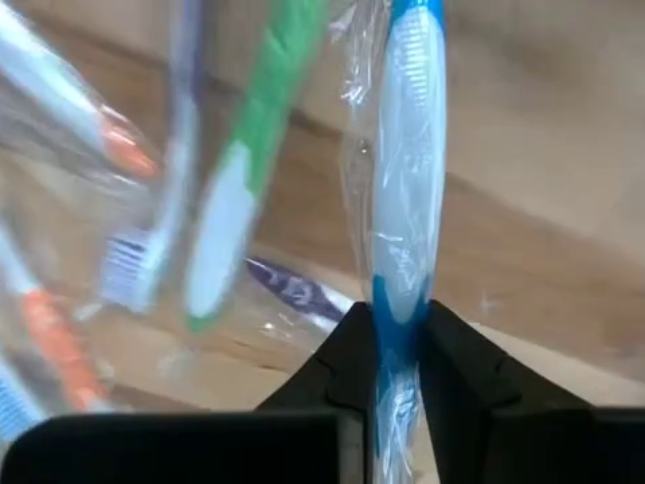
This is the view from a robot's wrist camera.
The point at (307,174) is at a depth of 12.9 centimetres.
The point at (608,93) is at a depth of 10.7 centimetres.
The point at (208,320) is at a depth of 16.3 centimetres.
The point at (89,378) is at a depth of 18.3 centimetres.
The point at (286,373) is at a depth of 17.3 centimetres.
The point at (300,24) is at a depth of 10.8 centimetres.
